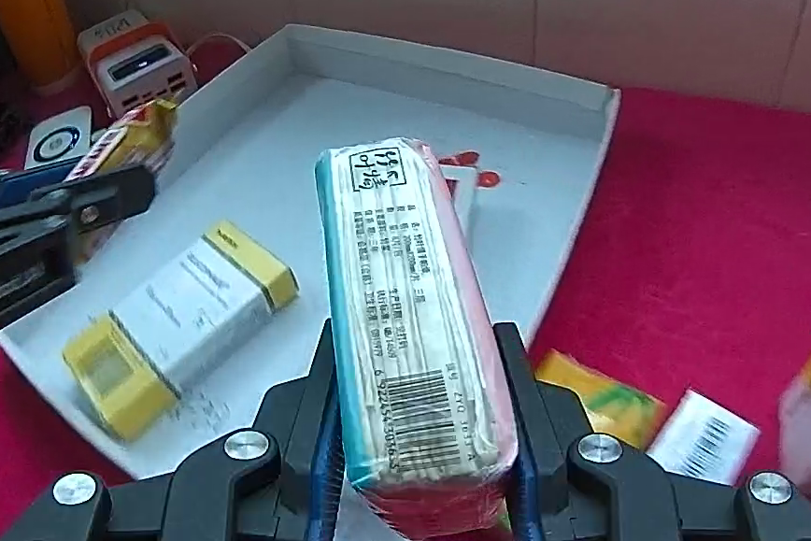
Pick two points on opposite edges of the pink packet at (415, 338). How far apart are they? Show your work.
Physical size ~ 2.6 cm
Opposite edges: (335, 346), (493, 331)
Apparent size = sqrt((493 - 335)**2 + (346 - 331)**2) = 159 px
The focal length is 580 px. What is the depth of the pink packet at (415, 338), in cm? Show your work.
Depth = focal length * physical size / apparent size = 580 * 2.6 / 159 = 9.5 cm
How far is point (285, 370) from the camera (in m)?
0.253
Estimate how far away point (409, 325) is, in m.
0.093
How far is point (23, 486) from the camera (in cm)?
20.6
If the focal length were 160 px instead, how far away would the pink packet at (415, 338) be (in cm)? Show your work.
Depth = focal length * physical size / apparent size = 160 * 2.6 / 159 = 2.6 cm
